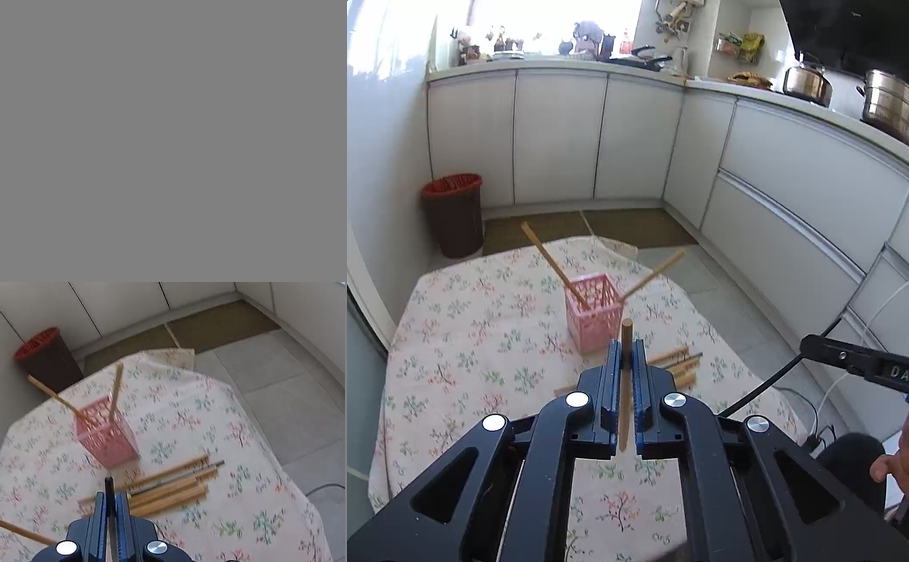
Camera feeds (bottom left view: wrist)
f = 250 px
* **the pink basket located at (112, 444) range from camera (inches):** 15.6
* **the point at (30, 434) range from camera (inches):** 22.7
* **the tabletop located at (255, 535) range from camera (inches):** 11.6
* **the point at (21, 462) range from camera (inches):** 20.3
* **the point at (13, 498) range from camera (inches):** 17.4
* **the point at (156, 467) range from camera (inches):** 16.1
